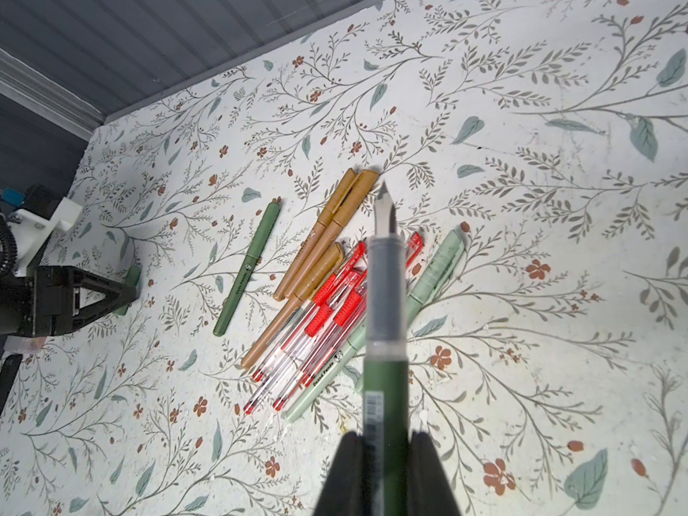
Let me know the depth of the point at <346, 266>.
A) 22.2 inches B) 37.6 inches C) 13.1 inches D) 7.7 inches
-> C) 13.1 inches
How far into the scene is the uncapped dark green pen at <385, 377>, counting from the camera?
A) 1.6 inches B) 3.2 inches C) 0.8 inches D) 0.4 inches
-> B) 3.2 inches
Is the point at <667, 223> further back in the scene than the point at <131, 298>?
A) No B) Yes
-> A) No
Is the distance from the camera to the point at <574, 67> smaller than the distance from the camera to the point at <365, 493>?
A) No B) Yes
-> A) No
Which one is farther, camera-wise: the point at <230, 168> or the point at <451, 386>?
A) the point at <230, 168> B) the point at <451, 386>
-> A) the point at <230, 168>
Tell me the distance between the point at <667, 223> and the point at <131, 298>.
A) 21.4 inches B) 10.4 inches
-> A) 21.4 inches
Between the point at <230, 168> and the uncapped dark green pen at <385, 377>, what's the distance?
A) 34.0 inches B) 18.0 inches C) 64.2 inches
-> B) 18.0 inches
